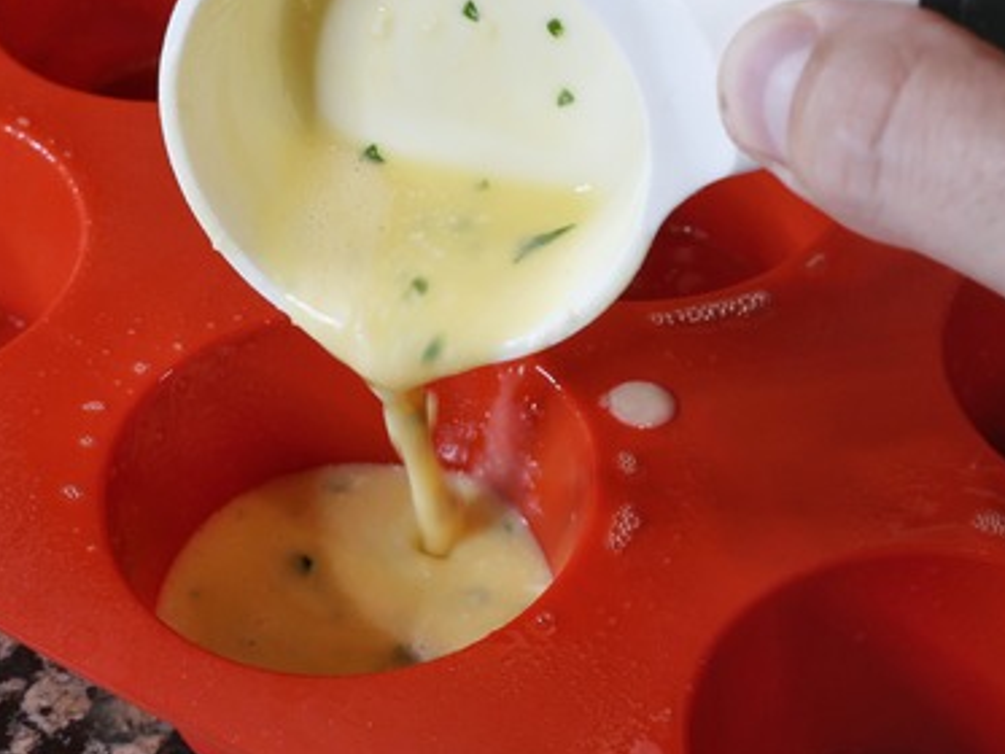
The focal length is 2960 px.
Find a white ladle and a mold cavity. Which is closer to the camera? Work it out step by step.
White ladle: at (645, 28), depth ≈ 39.1 cm
Mold cavity: at (324, 429), depth ≈ 49.3 cm
Depths: 39.1 < 49.3
Closer: white ladle
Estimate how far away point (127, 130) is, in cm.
48.9
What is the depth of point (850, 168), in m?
0.36
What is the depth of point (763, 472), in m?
0.43
